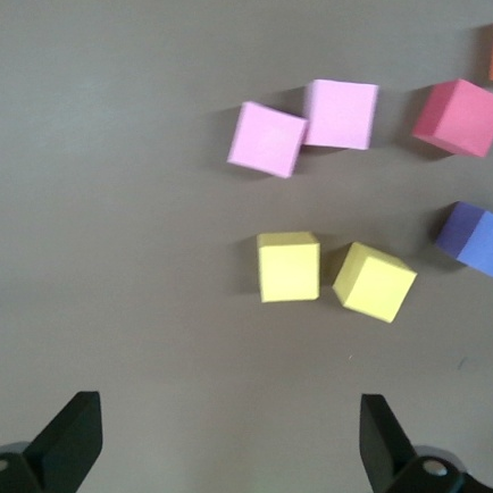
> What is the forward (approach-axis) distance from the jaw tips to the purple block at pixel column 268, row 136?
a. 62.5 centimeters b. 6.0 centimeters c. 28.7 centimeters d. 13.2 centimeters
c
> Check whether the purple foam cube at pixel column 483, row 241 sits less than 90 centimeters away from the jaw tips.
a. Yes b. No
a
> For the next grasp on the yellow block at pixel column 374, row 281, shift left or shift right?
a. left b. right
b
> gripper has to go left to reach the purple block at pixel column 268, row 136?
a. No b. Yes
a
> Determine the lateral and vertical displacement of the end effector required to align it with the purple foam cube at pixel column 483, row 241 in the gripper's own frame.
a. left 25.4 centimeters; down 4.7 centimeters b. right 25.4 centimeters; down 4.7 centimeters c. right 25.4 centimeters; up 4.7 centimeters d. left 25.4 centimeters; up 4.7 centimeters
c
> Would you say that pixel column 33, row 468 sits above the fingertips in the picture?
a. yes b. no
b
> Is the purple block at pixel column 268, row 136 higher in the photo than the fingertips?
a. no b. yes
b
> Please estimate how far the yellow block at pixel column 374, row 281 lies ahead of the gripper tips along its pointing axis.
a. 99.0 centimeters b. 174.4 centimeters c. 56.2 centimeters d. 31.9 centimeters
d
